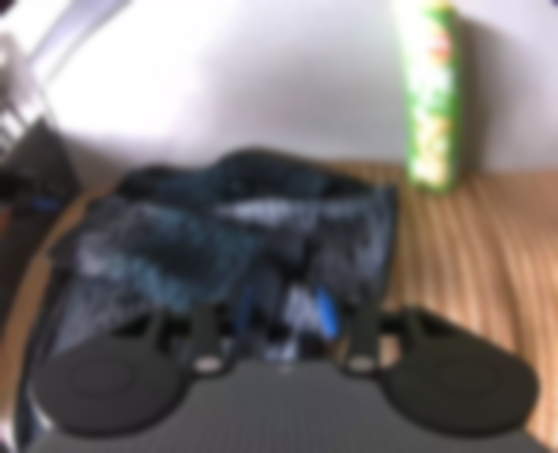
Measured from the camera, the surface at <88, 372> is 4cm away.
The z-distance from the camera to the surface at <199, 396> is 5cm.
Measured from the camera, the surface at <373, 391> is 5cm away.
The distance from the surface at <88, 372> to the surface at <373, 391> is 7cm.
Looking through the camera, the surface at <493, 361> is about 5cm away.
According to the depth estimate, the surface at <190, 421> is 4cm from the camera.
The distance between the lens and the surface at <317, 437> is 4cm.
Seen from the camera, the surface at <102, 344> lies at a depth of 6cm.
